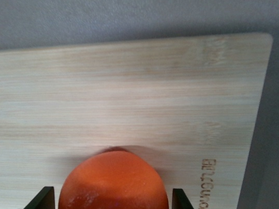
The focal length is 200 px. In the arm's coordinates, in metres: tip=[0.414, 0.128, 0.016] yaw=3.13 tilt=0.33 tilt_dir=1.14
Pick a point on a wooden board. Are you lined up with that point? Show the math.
Wooden board: at (115, 90)
Where the gripper would land: (116, 189)
Gap right in the image ≈ 0.003 m
Gap up in the image ≈ 0.088 m
Image right, in the arm's axes = (cos(yaw), sin(yaw)) = (cos(3.13), sin(3.13)) = (-1.000, 0.012)
Image up, in the arm's axes = (-sin(yaw), cos(yaw)) = (-0.012, -1.000)
Move = gap right * image right + gap up * image up = 0.003 * (-1.000, 0.012) + 0.088 * (-0.012, -1.000) = (-0.004, -0.088) m
Target = tip + move = (0.414, 0.128) + (-0.004, -0.088) = (0.410, 0.040) m
Length of the move = sqrt((-0.004)^2 + (-0.088)^2) = 0.088 m
Lined up (within 0.02 m)? 0.088 >= 0.02, so no
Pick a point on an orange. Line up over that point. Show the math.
Orange: at (113, 196)
Where the gripper would land: (116, 189)
Gap right in the image ≈ 0.009 m
Gap up in the image ≈ 0.036 m (measured parallel to the ground, though from here the point appears below the landing spot)
Image right, in the arm's axes = (cos(yaw), sin(yaw)) = (cos(3.13), sin(3.13)) = (-1.000, 0.012)
Image up, in the arm's axes = (-sin(yaw), cos(yaw)) = (-0.012, -1.000)
Move = gap right * image right + gap up * image up = 0.009 * (-1.000, 0.012) + 0.036 * (-0.012, -1.000) = (-0.009, -0.036) m
Target = tip + move = (0.414, 0.128) + (-0.009, -0.036) = (0.405, 0.092) m
Length of the move = sqrt((-0.009)^2 + (-0.036)^2) = 0.037 m
Lined up before the move (within 0.02 m)? 0.037 >= 0.02, so no
